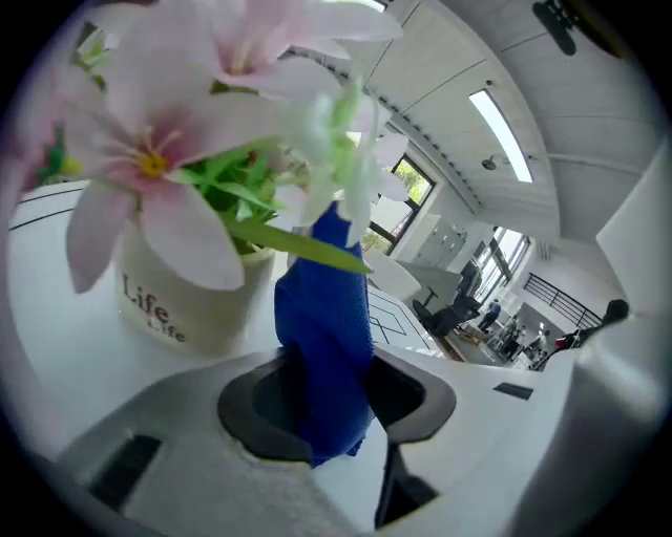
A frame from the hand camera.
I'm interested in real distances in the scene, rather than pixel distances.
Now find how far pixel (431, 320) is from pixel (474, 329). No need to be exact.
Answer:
roughly 2.0 meters
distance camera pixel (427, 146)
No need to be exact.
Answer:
roughly 2.1 meters
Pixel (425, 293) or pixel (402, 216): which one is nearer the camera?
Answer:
pixel (425, 293)
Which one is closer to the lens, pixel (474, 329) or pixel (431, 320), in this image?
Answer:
pixel (431, 320)
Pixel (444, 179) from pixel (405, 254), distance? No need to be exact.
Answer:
roughly 1.7 meters
